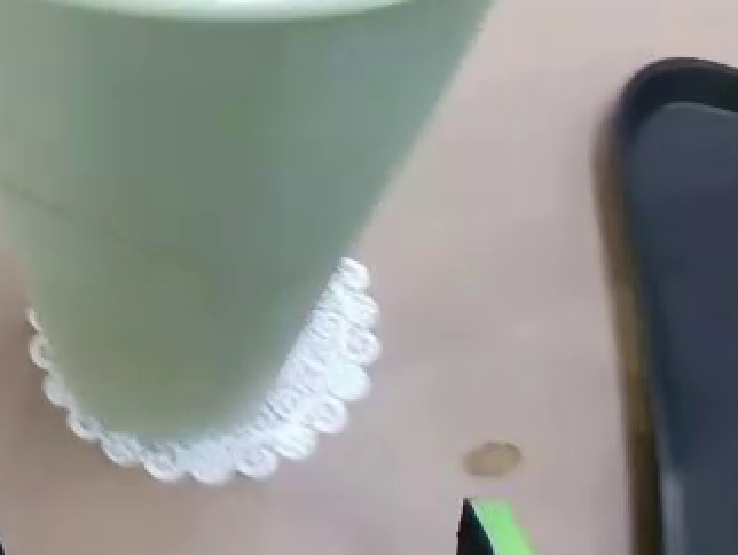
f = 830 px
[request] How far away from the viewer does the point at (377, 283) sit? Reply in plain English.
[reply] Maybe 0.244 m.
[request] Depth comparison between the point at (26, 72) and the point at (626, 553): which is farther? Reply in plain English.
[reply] The point at (626, 553) is deeper.
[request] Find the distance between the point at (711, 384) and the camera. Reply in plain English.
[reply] The depth is 0.251 m.
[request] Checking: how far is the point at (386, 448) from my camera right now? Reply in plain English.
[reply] It's 0.219 m away.
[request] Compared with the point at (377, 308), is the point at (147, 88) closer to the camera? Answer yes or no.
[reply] Yes
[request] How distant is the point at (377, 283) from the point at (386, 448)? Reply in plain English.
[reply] That's roughly 0.050 m.
